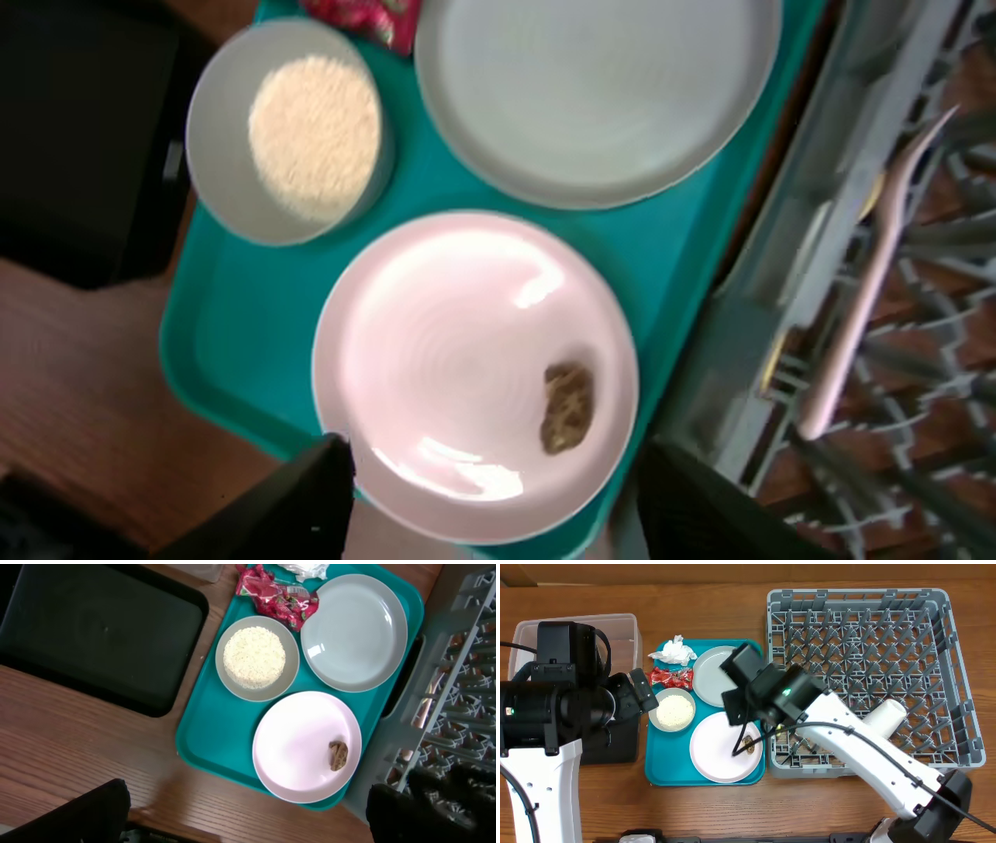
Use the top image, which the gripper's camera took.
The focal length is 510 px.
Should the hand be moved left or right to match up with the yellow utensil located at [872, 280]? right
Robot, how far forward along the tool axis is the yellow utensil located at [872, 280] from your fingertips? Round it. approximately 12 centimeters
